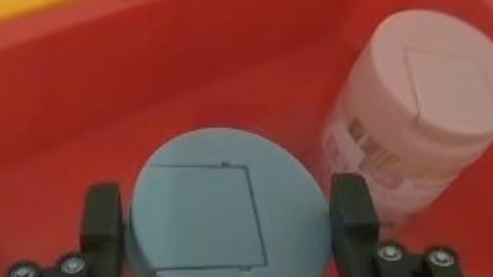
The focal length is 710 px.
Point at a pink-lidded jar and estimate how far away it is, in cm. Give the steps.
Position in the image: (429, 92)
Endpoints: (357, 62), (472, 162)
Size in pixels = sqrt((472 - 357)**2 + (162 - 62)**2) = 152 px
Physical size ~ 4.6 cm
Depth = focal length * physical size / size in pixels = 710 * 4.6 / 152 = 21.5 cm
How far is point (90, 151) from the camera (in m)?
0.266
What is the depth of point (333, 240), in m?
0.168
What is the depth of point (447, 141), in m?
0.207
